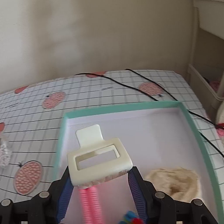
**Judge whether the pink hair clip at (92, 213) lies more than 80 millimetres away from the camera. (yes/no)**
yes

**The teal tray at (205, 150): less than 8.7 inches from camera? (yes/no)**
yes

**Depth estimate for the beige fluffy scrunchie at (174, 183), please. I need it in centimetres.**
~13.4 centimetres

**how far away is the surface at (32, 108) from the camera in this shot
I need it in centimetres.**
~31.9 centimetres

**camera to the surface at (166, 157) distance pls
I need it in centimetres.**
~18.6 centimetres

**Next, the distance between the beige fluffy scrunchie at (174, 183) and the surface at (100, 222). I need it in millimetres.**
~102 millimetres

